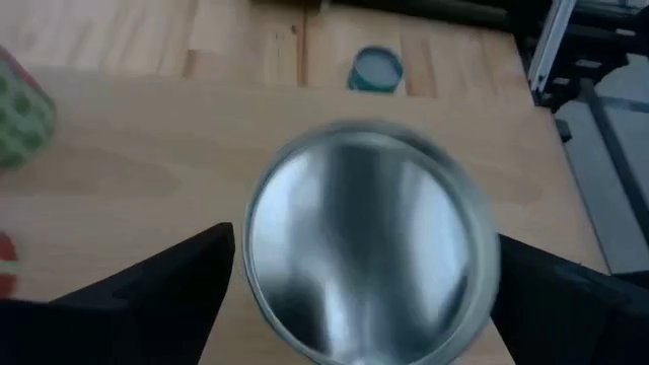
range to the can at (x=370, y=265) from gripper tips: 3.2 cm
